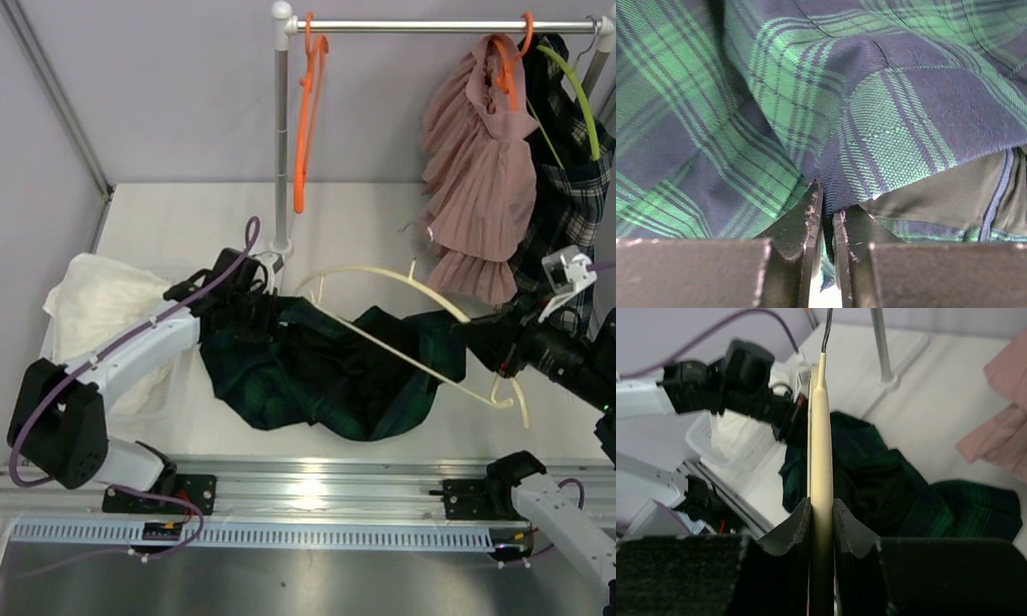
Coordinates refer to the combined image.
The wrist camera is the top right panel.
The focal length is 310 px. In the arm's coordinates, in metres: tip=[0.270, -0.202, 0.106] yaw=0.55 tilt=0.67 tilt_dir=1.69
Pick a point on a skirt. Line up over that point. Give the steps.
Skirt: at (893, 72)
Spot straight below the gripper: (806, 158)
Offset right in the image ≈ 0.022 m
Offset up in the image ≈ 0.052 m
Image right, in the arm's axes = (cos(yaw), sin(yaw)) = (cos(0.55), sin(0.55)) = (0.853, 0.523)
Image up, in the arm's axes = (-sin(yaw), cos(yaw)) = (-0.523, 0.853)
Move = offset right × image right + offset up × image up = 0.022 × (0.853, 0.523) + 0.052 × (-0.523, 0.853) = (-0.008, 0.056) m
New position = tip + move = (0.270, -0.202) + (-0.008, 0.056) = (0.262, -0.146) m
Distance to move = √((-0.008)² + 0.056²) = 0.057 m
Already lined up (within 0.02 m)? 0.057 ≥ 0.02, so no
